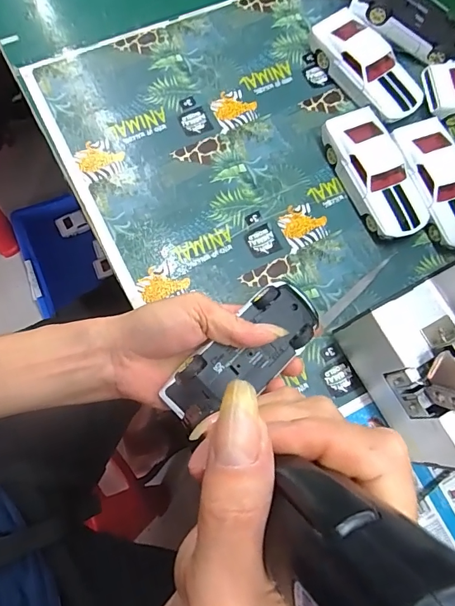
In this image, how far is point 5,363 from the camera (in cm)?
29.7

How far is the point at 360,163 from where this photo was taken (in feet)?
1.28

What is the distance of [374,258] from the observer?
0.40m

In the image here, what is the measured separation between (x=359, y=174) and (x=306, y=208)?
0.06 metres

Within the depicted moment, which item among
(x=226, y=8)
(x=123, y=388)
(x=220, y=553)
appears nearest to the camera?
(x=220, y=553)

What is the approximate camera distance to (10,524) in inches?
15.70

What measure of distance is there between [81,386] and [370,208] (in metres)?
0.29

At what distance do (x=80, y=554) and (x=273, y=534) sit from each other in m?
0.41

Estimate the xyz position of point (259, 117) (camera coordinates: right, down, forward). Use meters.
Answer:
(0.031, -0.185, 0.432)

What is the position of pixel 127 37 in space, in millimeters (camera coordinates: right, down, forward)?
(-104, -273, 439)

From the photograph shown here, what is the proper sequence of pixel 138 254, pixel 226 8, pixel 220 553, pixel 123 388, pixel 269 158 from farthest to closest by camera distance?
pixel 226 8
pixel 269 158
pixel 138 254
pixel 123 388
pixel 220 553

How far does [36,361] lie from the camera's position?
0.30 m

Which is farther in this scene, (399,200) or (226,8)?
(226,8)

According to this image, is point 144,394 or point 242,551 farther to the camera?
point 144,394

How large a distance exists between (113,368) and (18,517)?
0.24 m

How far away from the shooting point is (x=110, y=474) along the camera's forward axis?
2.380ft

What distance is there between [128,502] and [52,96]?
62.1cm

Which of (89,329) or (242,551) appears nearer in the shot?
(242,551)

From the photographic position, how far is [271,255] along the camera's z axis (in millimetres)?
393

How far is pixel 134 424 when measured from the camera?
0.81 metres

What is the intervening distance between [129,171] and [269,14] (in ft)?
0.80

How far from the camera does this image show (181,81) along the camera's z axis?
0.43 metres

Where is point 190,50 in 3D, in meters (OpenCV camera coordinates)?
(-0.039, -0.261, 0.445)
